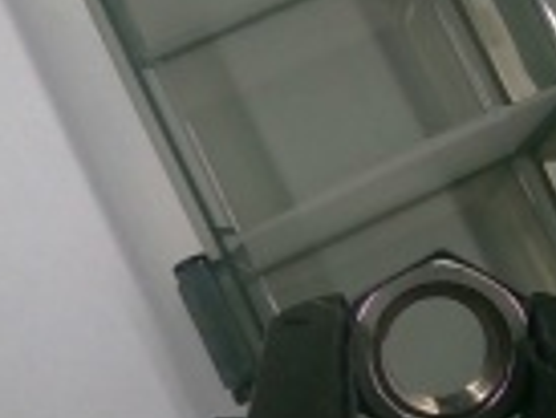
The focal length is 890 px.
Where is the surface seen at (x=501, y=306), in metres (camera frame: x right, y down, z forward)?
(0.026, 0.011, 0.101)

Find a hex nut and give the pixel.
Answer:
[440,351]

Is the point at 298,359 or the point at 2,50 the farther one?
the point at 2,50

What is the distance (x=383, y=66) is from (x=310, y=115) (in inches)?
0.72

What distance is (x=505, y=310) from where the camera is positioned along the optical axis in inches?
3.95

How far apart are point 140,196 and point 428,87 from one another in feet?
0.207

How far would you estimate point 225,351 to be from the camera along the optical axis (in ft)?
0.474

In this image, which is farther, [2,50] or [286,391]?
[2,50]

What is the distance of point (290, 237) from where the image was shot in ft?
0.496

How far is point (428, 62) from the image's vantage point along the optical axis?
185mm

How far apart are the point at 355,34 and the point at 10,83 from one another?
2.78 inches

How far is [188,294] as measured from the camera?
14.7 cm

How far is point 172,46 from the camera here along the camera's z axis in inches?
7.20

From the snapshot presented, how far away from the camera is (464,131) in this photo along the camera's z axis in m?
0.140

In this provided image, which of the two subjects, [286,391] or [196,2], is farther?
[196,2]

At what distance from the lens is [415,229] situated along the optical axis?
0.585 ft

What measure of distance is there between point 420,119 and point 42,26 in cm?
7.9

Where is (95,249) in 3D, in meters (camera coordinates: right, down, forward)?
(-0.036, 0.009, 0.181)
